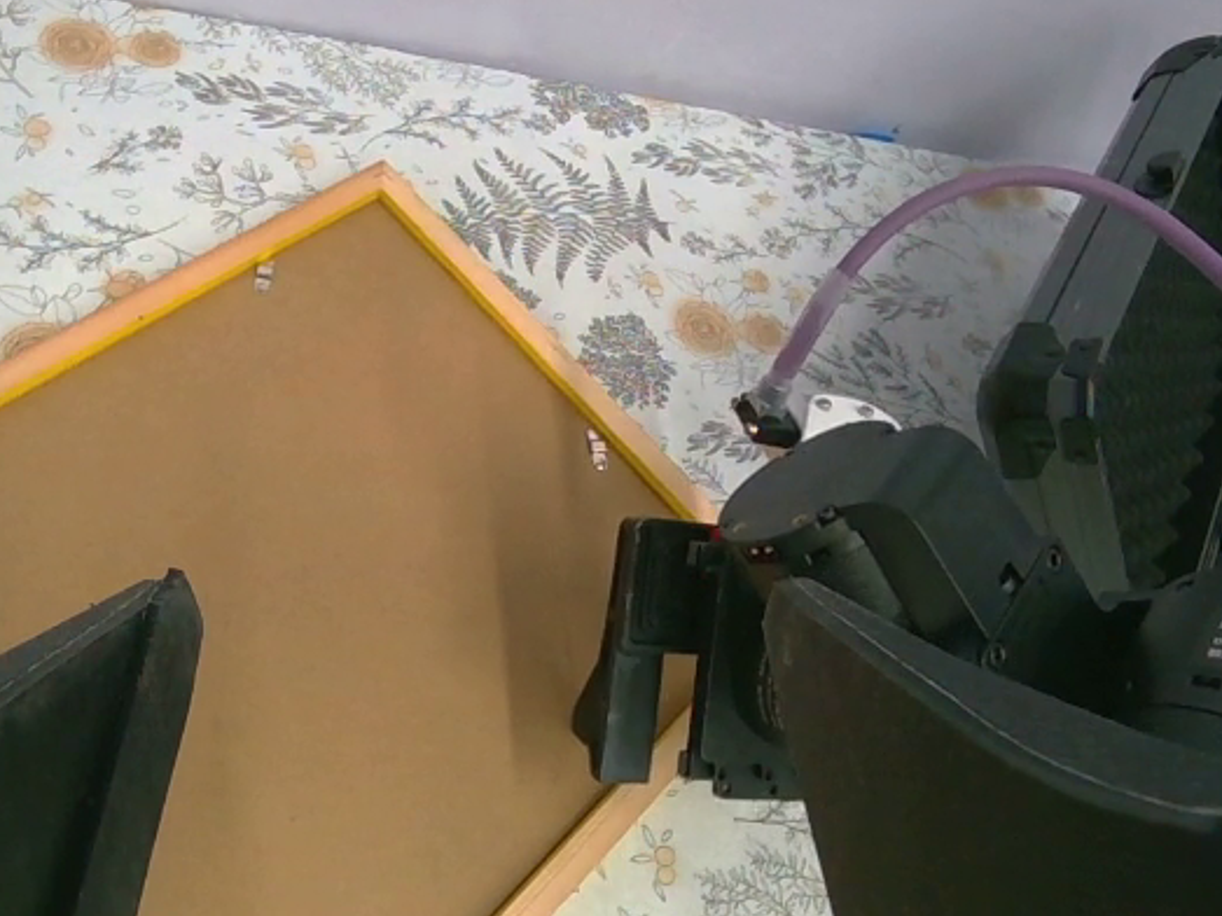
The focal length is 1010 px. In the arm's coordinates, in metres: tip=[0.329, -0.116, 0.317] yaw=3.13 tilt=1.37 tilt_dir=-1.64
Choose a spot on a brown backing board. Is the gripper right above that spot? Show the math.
Brown backing board: at (314, 442)
Going straight down, the gripper lands at: (279, 841)
Error right in the picture ≈ -0.002 m
Error up in the picture ≈ 0.180 m
Picture right, in the arm's axes = (cos(yaw), sin(yaw)) = (cos(3.13), sin(3.13)) = (-1.000, 0.012)
Picture up, in the arm's axes = (-sin(yaw), cos(yaw)) = (-0.012, -1.000)
Move = error right * picture right + error up * picture up = -0.002 * (-1.000, 0.012) + 0.180 * (-0.012, -1.000) = (0.000, -0.180) m
Target = tip + move = (0.329, -0.116) + (0.000, -0.180) = (0.329, -0.296) m
Distance to move = sqrt(0.000^2 + (-0.180)^2) = 0.180 m
Lined up (within 0.02 m)? 0.180 >= 0.02, so no
